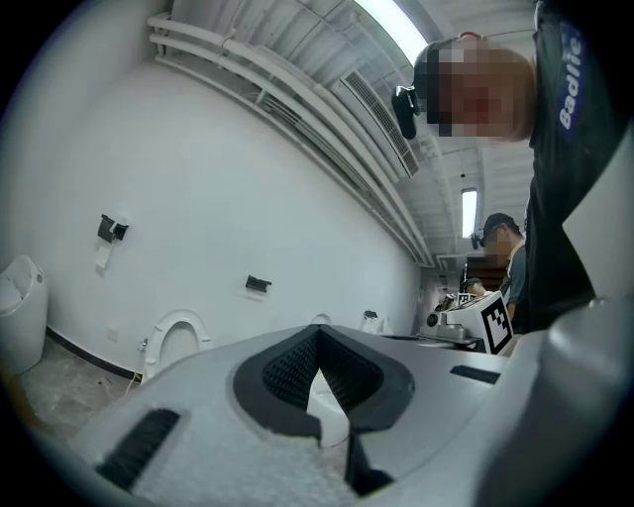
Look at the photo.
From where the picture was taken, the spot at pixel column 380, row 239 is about 92.3 inches away.
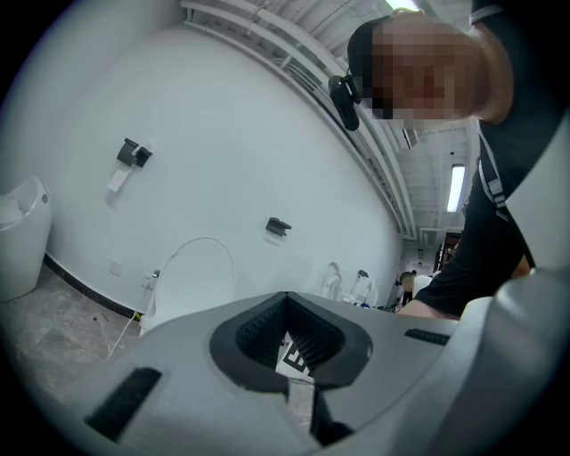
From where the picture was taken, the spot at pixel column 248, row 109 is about 35.0 inches away.
